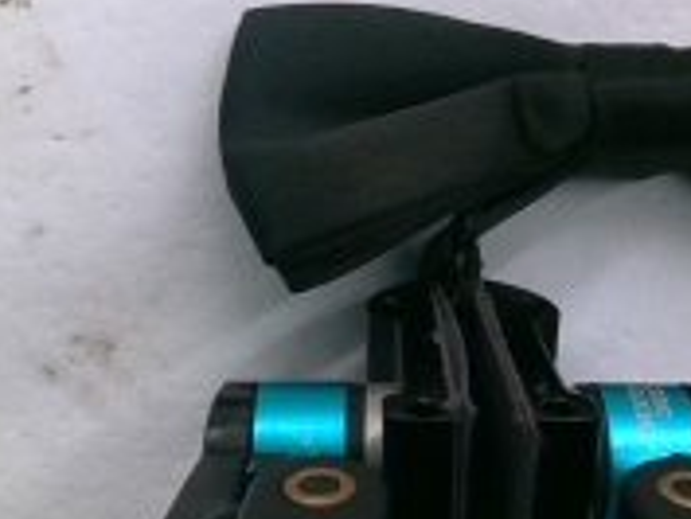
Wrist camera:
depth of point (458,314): 4 inches
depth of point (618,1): 5 inches
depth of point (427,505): 3 inches
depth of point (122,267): 5 inches
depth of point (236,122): 4 inches
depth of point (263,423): 3 inches
